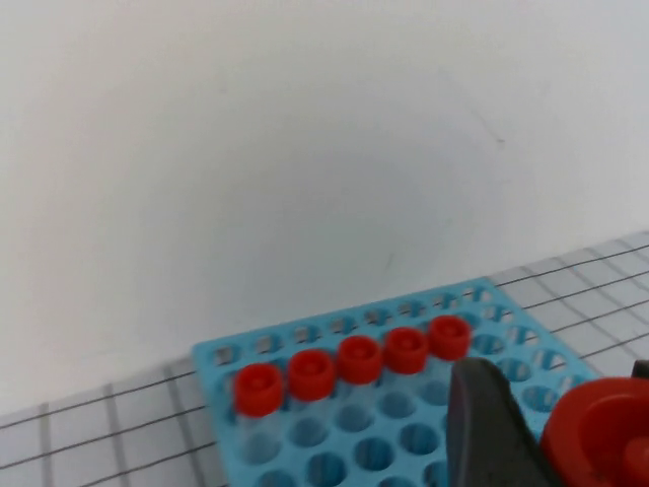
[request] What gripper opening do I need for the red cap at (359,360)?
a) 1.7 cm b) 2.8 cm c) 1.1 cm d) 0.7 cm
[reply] b) 2.8 cm
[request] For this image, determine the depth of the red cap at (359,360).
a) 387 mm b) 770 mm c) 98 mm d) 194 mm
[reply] a) 387 mm
